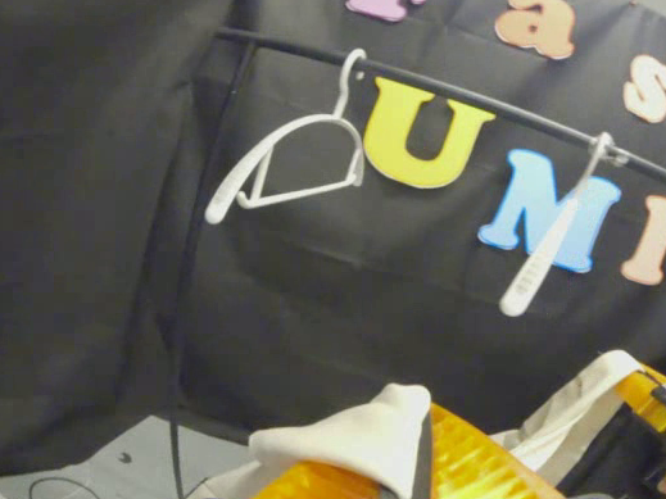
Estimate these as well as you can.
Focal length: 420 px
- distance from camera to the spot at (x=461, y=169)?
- That's 1.063 meters.
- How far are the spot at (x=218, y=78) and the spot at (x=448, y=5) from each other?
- I'd say 0.703 meters.
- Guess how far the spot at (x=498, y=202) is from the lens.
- It's 1.035 meters away.
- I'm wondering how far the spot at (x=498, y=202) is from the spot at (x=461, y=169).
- approx 0.145 meters
